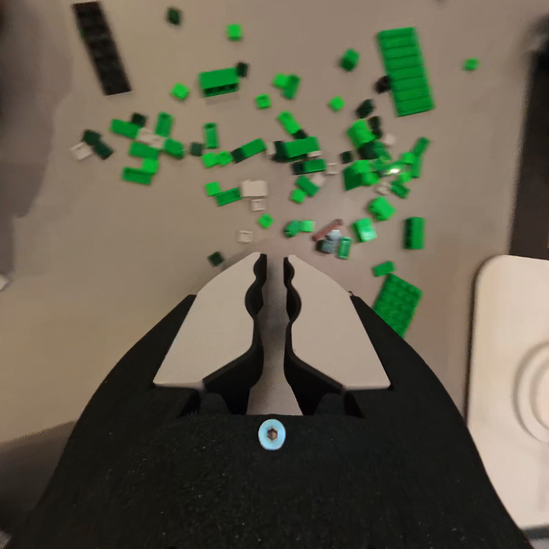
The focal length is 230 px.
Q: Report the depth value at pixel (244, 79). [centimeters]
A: 16.0 centimeters from the camera.
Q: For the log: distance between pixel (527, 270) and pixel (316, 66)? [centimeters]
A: roughly 24.1 centimeters
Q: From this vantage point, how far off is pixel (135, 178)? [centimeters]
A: Somewhere near 14.4 centimeters.
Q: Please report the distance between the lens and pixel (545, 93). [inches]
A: That's 8.2 inches.
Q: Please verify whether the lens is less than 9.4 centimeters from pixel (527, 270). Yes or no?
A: no
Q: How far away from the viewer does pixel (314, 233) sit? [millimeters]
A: 169 millimeters or so.
